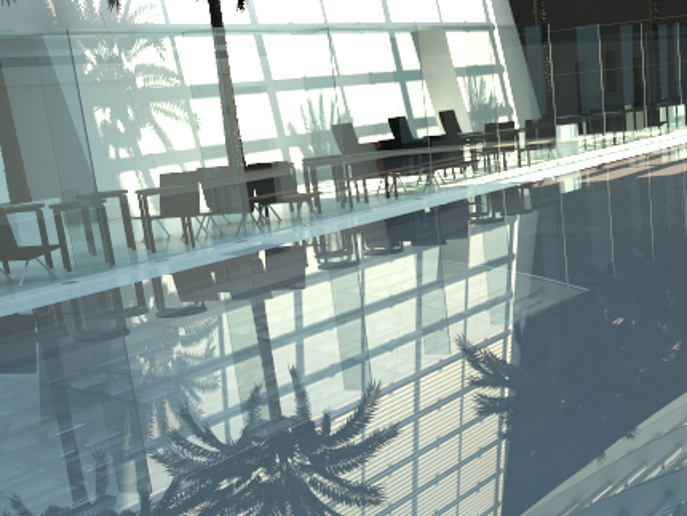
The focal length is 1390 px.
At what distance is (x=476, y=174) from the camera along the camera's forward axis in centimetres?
2591

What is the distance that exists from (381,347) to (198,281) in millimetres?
5693

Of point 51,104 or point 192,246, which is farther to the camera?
point 192,246

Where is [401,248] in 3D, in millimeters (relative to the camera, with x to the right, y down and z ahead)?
(673, -102, 16455)

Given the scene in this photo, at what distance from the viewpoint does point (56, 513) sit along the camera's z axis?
6414mm

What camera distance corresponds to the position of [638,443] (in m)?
6.42

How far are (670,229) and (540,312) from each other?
17.1 feet

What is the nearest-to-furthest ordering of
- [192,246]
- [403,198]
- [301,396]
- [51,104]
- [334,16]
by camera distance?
[301,396] < [51,104] < [192,246] < [403,198] < [334,16]

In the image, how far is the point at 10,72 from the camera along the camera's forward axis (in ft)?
52.7

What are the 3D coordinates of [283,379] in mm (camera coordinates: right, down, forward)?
(-389, 771, 9100)

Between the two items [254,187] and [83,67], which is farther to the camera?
[254,187]

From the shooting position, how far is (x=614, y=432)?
6684 mm

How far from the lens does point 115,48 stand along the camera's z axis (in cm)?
1758

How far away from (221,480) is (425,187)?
17.7 m

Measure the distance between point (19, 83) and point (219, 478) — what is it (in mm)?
10254

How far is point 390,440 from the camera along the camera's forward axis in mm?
7076

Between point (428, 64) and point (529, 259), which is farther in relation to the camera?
point (428, 64)

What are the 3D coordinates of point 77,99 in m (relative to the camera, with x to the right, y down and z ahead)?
(-2.96, -1.69, 16.93)

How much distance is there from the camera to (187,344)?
11.0 meters

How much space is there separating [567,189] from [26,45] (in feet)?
31.2

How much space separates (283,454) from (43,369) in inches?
159

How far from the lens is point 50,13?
2679 cm

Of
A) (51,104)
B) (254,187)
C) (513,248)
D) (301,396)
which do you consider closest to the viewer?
(301,396)
